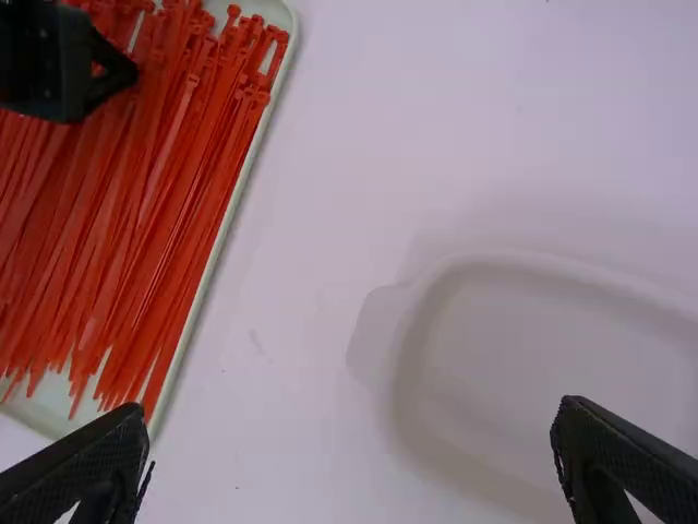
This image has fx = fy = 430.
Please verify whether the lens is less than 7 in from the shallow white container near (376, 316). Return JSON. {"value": false}
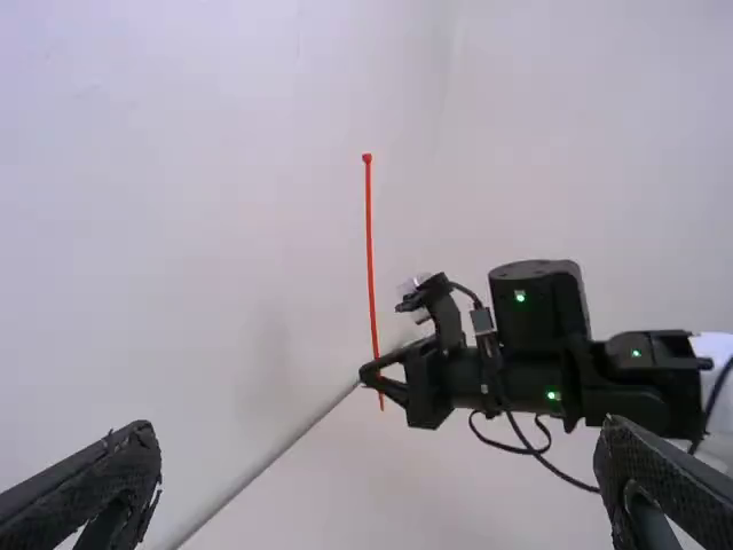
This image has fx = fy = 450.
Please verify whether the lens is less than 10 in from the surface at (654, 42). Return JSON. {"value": false}
